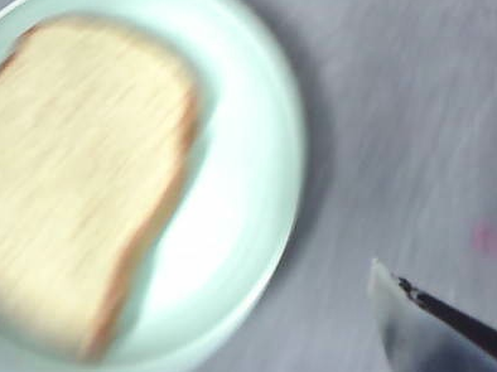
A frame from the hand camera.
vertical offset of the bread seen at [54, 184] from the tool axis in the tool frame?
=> Shift 0.024 metres down.
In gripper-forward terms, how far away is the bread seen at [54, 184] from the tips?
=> It's 0.123 metres.
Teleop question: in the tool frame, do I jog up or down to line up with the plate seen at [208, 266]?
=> You'd move down.
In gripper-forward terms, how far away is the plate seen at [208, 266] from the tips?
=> It's 0.105 metres.
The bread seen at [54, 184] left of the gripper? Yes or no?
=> yes
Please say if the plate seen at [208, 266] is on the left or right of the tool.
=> That's right.
